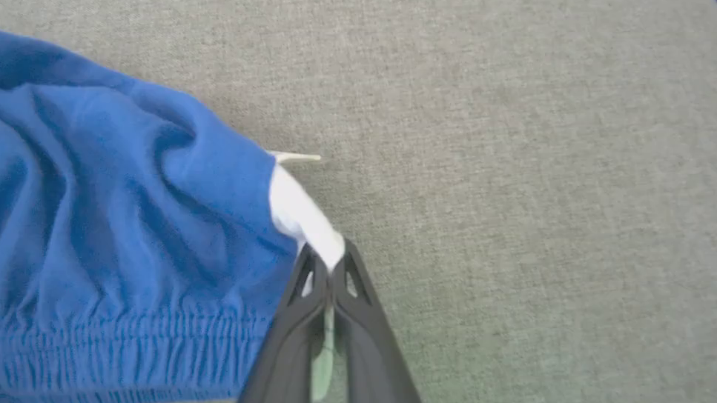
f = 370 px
Query: If you measured straight from pixel column 483, row 123 to the gathered waistband @ column 108, row 352 with a ruler, what would you get, in mm? No need to be exact.
Result: 157 mm
Query: Can you see whether pixel column 483, row 123 or pixel column 165, row 372 is farther from the camera?
Result: pixel column 483, row 123
Query: Is pixel column 253, row 88 further back in the scene than the gathered waistband @ column 108, row 352?
Result: yes
Query: How far does pixel column 45, row 117 lie from the point of view of this shot, in mm? No need to be exact.
Result: 127 mm
